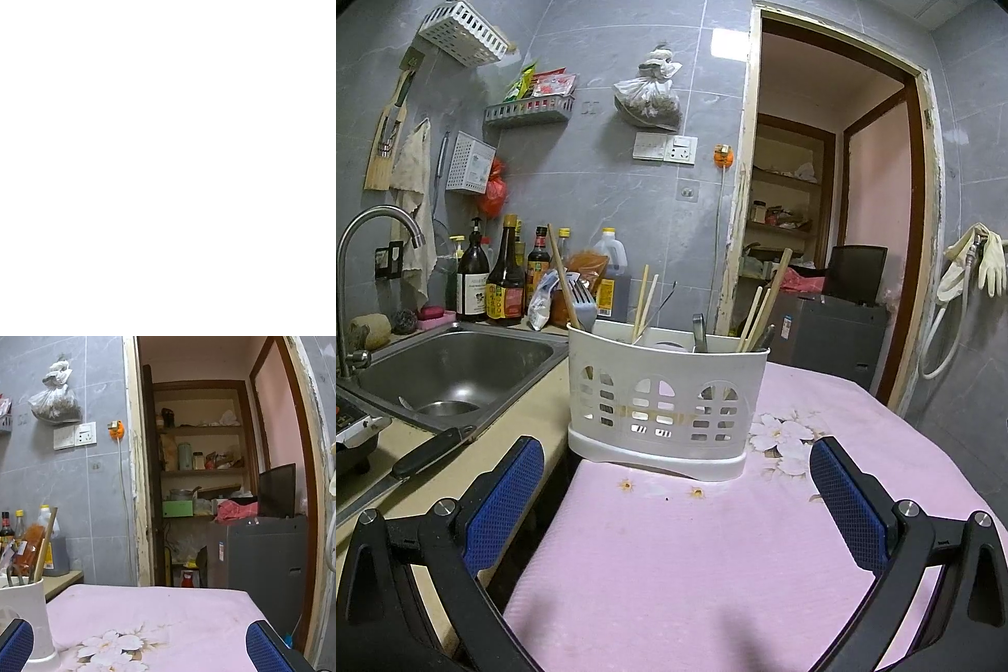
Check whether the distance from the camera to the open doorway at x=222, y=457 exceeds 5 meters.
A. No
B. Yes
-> A
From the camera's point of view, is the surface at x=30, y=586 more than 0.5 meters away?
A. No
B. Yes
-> A
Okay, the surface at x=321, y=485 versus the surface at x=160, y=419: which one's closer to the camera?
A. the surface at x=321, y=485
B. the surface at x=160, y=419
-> A
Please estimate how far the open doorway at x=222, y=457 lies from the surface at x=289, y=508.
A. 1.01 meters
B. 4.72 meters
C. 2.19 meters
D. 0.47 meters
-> A
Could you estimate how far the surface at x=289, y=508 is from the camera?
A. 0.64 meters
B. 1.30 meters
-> B
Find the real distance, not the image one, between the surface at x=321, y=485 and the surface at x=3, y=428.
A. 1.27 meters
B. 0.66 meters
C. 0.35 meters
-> A
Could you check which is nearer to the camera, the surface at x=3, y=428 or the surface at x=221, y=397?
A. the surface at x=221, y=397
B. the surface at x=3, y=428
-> B
